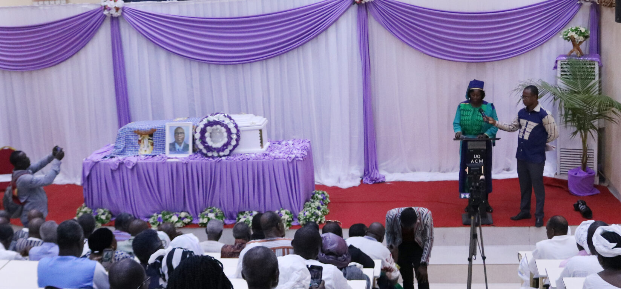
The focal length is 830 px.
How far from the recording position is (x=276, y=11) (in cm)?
1015

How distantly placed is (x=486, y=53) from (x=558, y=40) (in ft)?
2.75

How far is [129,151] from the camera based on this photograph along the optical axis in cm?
894

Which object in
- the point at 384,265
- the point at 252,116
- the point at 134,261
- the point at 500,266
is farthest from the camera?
the point at 252,116

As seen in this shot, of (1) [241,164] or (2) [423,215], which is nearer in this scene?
(2) [423,215]

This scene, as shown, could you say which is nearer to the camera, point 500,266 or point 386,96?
point 500,266

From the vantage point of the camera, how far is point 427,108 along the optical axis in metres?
10.3

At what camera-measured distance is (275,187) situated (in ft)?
27.9

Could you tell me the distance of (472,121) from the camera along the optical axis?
859 centimetres

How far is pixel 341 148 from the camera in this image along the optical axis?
10.3m

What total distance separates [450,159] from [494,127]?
1855 mm

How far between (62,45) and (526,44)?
5.74 m

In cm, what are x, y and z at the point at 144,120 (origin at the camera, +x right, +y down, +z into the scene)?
(-208, -30, 1035)

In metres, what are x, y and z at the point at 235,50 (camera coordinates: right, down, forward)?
(-0.93, -1.15, 10.24)

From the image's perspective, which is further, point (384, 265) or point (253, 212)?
point (253, 212)

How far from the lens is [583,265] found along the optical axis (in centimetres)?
455

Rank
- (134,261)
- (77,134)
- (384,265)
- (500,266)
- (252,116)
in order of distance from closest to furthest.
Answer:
1. (134,261)
2. (384,265)
3. (500,266)
4. (252,116)
5. (77,134)

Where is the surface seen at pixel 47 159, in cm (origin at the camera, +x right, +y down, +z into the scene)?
(-263, 15, 822)

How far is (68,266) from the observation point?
4564 mm

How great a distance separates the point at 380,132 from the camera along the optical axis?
1040 centimetres

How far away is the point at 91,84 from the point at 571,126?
591 centimetres

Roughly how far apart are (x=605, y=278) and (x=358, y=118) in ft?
20.4

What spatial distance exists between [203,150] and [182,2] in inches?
97.3
